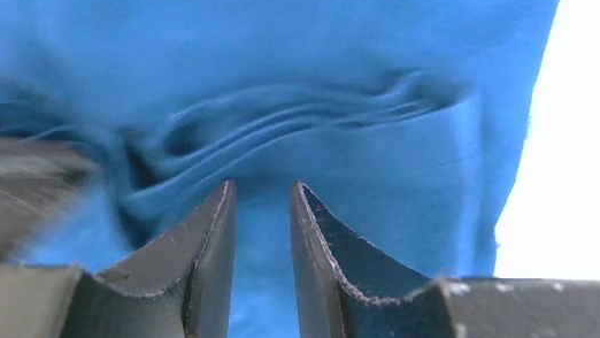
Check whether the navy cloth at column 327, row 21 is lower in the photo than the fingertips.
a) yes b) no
b
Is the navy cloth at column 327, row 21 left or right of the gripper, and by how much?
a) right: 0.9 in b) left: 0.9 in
a
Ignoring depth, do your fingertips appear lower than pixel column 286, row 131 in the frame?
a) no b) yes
b
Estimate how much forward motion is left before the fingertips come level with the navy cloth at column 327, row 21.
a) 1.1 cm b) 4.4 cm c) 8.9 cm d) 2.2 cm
b
